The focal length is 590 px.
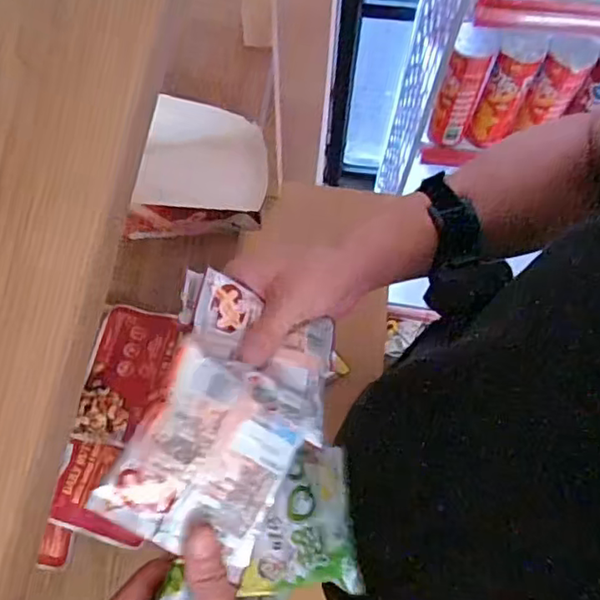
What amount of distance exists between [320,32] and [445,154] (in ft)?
1.800

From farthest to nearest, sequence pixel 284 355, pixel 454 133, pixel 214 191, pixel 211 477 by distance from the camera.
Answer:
pixel 454 133
pixel 214 191
pixel 284 355
pixel 211 477

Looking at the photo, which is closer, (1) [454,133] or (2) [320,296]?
(2) [320,296]

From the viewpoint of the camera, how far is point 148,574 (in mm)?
364

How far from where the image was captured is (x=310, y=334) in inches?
17.42

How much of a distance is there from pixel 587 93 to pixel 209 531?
2.832 ft

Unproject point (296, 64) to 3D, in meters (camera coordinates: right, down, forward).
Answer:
(-0.010, -0.582, 1.449)

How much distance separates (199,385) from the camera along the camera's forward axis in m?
0.362

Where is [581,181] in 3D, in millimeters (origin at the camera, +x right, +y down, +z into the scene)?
(210, -89, 449)

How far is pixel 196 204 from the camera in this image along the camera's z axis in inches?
27.52

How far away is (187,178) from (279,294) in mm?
293

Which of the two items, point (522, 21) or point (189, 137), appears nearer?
point (189, 137)

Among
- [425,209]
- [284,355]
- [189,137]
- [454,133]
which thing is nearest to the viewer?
[284,355]

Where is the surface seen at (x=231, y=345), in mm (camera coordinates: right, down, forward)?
(-47, 31, 407)

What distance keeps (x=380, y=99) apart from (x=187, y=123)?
1497 millimetres

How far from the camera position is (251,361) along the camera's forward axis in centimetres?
40.9

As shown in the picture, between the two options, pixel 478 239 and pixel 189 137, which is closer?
pixel 478 239

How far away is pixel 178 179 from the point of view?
0.673 metres

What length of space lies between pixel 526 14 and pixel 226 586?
0.762 meters

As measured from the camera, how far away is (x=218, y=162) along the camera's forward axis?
655 mm

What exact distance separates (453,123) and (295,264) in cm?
66.7

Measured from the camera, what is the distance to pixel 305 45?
141.9cm

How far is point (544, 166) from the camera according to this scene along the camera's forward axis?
46.1 centimetres
